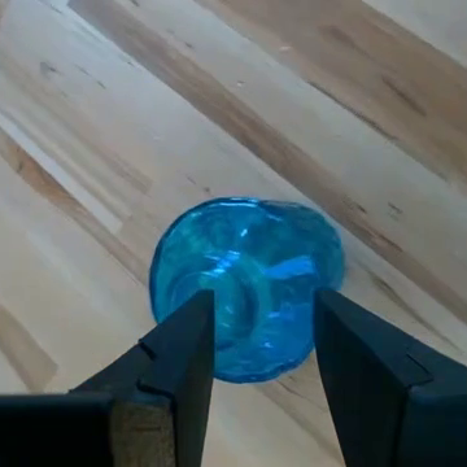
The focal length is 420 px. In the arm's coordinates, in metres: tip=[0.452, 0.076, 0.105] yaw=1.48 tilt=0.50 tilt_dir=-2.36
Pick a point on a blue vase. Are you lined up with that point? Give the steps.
Blue vase: at (249, 248)
Spot straight below the gripper: (287, 290)
Error right in the picture ≈ -0.012 m
Error up in the picture ≈ 0.012 m
Picture right, in the arm's axes = (cos(yaw), sin(yaw)) = (cos(1.48), sin(1.48)) = (0.091, 0.996)
Picture up, in the arm's axes = (-sin(yaw), cos(yaw)) = (-0.996, 0.091)
Move = error right × picture right + error up × picture up = -0.012 × (0.091, 0.996) + 0.012 × (-0.996, 0.091) = (-0.013, -0.011) m
Target = tip + move = (0.452, 0.076) + (-0.013, -0.011) = (0.439, 0.065) m
Length of the move = √((-0.013)² + (-0.011)²) = 0.017 m
Lined up (within 0.02 m)? 0.017 < 0.02, so yes
